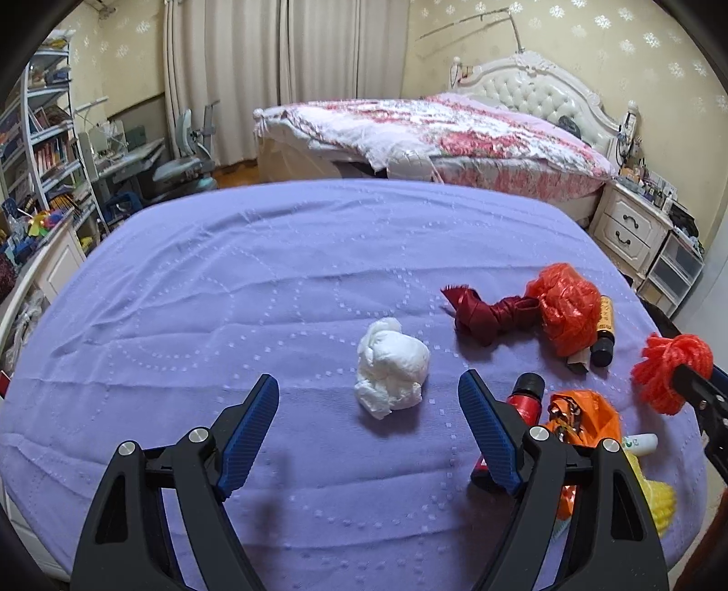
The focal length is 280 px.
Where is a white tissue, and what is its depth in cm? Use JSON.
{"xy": [392, 360], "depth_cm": 12.8}
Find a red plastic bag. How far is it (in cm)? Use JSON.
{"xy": [567, 298], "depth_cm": 14.9}
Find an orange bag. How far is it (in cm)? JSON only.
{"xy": [580, 415], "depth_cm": 10.2}
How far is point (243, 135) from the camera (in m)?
2.092
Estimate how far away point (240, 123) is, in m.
1.997
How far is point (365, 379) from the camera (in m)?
0.139
